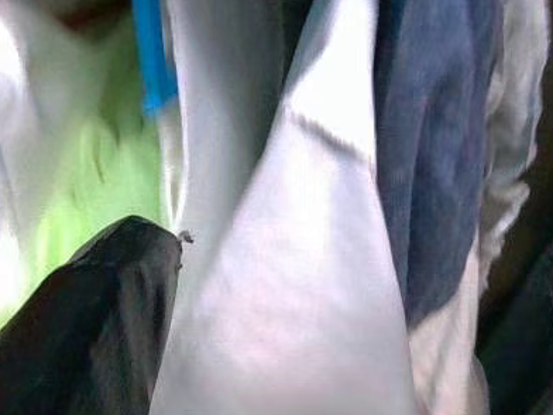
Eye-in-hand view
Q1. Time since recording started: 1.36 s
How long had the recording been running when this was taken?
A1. The recording had been running for 1.36 s.

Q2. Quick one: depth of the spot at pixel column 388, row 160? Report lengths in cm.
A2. Roughly 12.7 cm.

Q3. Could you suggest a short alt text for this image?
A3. A blurry close-up of several pieces of fabric in different colours hanging side by side.

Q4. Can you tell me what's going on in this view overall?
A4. The camera is very close to a row of hanging cloth, with a large pale piece filling the middle. Other fabrics hang on both sides, and a dark, pointed shape pokes in at the lower left. The picture is soft and blurry, so the finer details are hard to make out.

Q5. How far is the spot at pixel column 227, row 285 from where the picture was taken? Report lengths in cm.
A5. Roughly 12.8 cm.

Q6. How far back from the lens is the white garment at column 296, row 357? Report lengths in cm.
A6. Roughly 13.0 cm.

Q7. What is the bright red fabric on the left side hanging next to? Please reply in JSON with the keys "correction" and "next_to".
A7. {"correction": "The bright fabric on the left is lime green, not red.", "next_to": "white fabric"}

